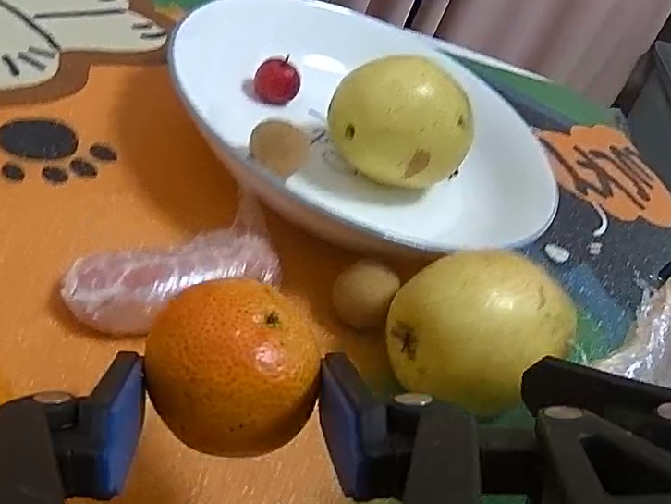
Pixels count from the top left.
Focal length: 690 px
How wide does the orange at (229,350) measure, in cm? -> 3.6
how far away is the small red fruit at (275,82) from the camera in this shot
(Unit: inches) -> 13.8
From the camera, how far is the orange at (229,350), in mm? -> 135
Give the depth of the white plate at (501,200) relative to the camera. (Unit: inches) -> 13.1
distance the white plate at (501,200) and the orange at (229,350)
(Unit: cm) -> 24.3
